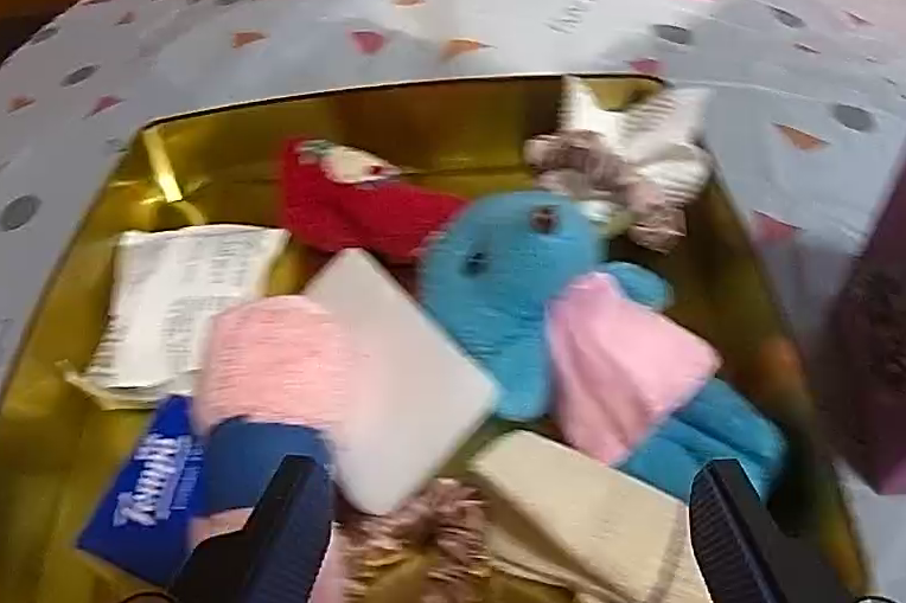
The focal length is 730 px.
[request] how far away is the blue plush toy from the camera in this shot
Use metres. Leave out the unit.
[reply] 0.240
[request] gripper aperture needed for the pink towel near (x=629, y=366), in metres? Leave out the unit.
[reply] 0.054
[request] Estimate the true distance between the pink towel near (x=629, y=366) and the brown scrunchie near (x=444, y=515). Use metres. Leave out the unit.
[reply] 0.076
